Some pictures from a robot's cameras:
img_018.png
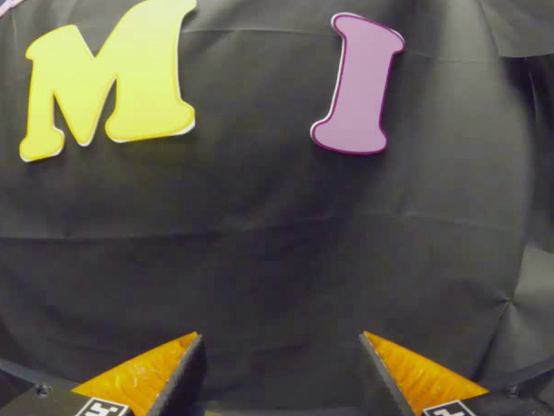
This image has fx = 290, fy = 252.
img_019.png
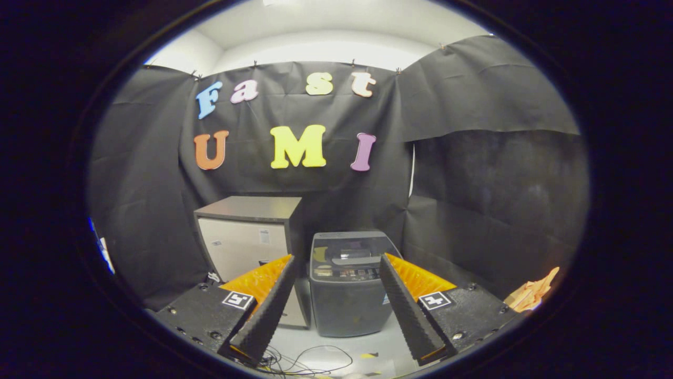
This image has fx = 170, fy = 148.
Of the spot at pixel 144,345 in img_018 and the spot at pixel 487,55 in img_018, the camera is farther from the spot at pixel 144,345 in img_018.
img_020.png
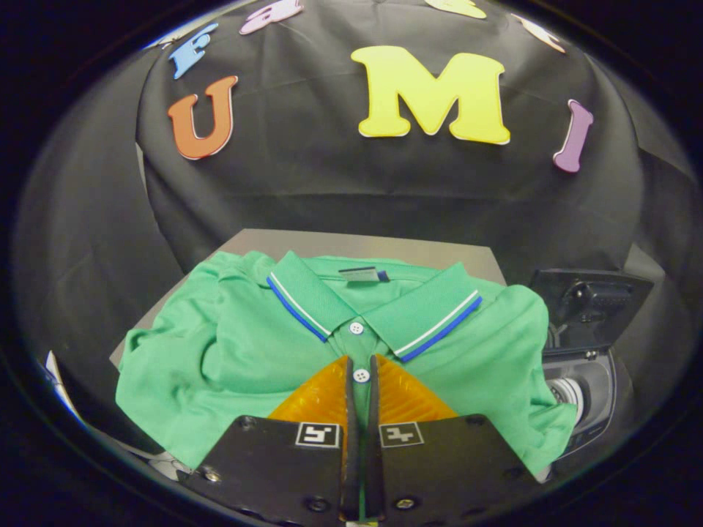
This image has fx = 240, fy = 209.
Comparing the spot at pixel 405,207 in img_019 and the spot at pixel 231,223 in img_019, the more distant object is the spot at pixel 405,207 in img_019.
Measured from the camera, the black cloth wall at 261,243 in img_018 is 48.2 cm away.
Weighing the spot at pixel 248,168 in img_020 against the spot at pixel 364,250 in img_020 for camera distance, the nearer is the spot at pixel 364,250 in img_020.
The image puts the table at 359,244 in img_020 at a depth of 29.9 cm.
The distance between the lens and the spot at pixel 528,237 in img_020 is 58.4 cm.
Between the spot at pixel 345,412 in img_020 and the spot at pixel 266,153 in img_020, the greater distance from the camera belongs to the spot at pixel 266,153 in img_020.
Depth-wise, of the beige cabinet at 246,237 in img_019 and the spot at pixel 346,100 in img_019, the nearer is the beige cabinet at 246,237 in img_019.
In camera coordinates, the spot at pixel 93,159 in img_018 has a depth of 40.7 cm.
